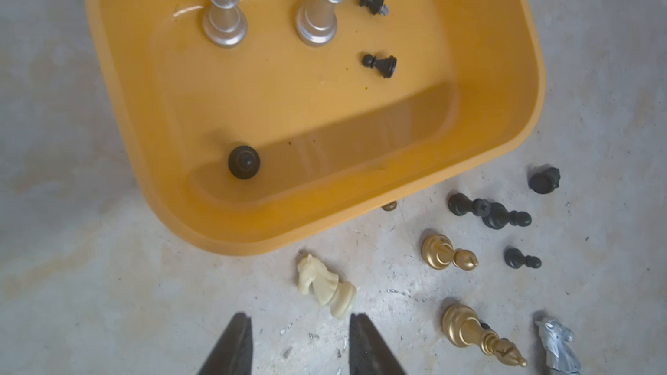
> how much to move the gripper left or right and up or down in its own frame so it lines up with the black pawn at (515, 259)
right by 7.3 inches; down by 3.6 inches
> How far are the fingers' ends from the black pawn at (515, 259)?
9.3 inches
